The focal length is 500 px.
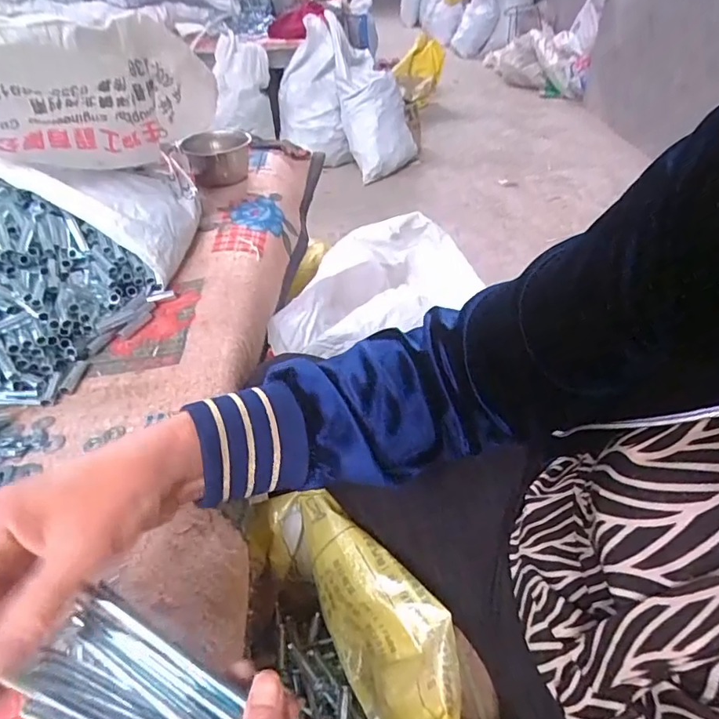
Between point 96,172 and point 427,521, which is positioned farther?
point 96,172

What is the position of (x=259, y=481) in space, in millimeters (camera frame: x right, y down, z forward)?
(-63, 77, 316)

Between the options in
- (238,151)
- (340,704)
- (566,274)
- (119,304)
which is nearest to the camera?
(566,274)

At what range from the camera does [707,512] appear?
22.5cm

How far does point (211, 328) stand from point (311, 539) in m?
0.246

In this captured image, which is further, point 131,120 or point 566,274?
point 131,120

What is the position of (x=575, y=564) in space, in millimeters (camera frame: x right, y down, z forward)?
(143, 136, 333)

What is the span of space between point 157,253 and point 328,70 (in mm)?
1887

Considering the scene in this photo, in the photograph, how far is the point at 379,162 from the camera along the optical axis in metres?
2.199

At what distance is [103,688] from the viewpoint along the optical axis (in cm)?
24.7

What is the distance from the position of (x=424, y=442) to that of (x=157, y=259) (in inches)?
16.64

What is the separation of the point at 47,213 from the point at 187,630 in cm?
52.4

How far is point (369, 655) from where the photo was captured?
44.4cm

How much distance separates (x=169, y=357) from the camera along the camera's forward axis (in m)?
0.522

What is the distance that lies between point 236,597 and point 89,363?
0.300 m

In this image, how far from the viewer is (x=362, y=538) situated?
1.529 feet

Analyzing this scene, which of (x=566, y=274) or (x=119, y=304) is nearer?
(x=566, y=274)

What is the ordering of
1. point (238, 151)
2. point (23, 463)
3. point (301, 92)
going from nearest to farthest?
1. point (23, 463)
2. point (238, 151)
3. point (301, 92)

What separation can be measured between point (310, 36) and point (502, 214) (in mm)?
1180

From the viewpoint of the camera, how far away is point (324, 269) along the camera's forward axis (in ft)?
2.210

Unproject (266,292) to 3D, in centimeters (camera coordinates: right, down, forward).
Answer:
(-11.8, -8.6, 64.4)

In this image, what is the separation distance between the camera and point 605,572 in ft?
0.877

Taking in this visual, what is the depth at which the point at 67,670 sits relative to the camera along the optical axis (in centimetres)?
24.3
